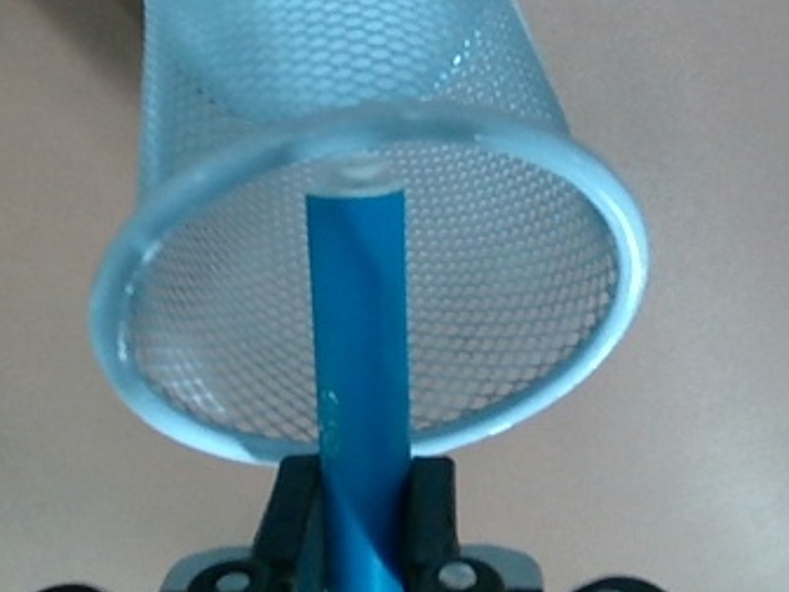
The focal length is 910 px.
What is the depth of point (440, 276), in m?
0.18
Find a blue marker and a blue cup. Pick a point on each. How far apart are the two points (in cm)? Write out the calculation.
Blue marker: pixel (358, 384), depth ~ 13.3 cm
Blue cup: pixel (351, 31), depth ~ 12.8 cm
Difference across the image ~ 5.1 cm
Depth difference = 13.3 - 12.8 = 0.5 cm
Straight-line distance = sqrt(difference across the image**2 + depth difference**2) = sqrt(5.1**2 + 0.5**2) = 5.1 cm
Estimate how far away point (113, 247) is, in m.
0.12
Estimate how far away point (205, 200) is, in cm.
11.6
